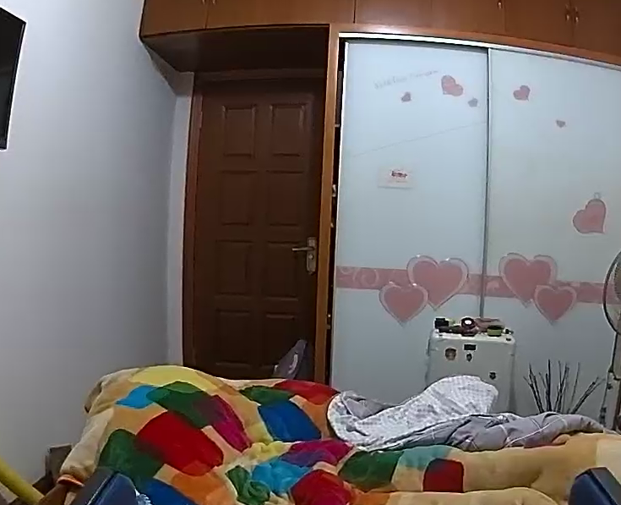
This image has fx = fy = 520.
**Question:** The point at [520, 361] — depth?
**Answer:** 225.7 centimetres.

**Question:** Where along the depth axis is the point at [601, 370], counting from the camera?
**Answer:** 217.6 centimetres.

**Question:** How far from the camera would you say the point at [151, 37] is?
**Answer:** 250.7 centimetres.

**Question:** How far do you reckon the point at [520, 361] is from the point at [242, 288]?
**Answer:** 162.4 centimetres.

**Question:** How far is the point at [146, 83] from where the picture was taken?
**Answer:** 266.1 centimetres.

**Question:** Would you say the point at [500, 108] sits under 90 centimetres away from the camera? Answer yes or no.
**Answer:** No.

